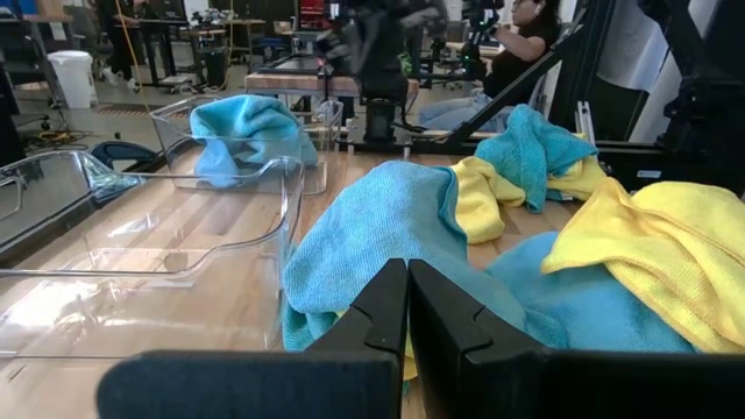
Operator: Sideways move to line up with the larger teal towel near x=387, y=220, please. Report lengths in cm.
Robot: 0.2 cm to the left.
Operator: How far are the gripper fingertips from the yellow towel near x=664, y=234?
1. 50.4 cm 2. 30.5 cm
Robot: 2. 30.5 cm
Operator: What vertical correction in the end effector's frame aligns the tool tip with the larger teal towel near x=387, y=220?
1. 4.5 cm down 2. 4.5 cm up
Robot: 1. 4.5 cm down
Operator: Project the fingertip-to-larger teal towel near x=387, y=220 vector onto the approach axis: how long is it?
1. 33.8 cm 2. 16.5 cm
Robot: 2. 16.5 cm
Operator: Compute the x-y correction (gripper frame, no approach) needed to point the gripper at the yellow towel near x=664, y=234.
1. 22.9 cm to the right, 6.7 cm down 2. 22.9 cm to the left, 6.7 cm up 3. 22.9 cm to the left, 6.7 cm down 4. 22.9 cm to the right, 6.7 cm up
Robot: 1. 22.9 cm to the right, 6.7 cm down
